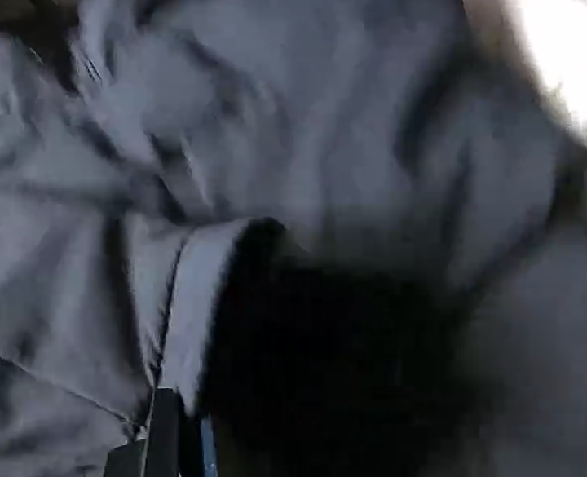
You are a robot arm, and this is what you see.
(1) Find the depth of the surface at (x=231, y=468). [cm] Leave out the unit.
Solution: 8.9
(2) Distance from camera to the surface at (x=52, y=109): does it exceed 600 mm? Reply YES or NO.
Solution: NO
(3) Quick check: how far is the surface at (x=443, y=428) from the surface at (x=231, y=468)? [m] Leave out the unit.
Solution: 0.093
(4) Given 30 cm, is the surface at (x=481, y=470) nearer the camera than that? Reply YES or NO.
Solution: YES
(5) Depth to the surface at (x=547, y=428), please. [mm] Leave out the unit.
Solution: 135
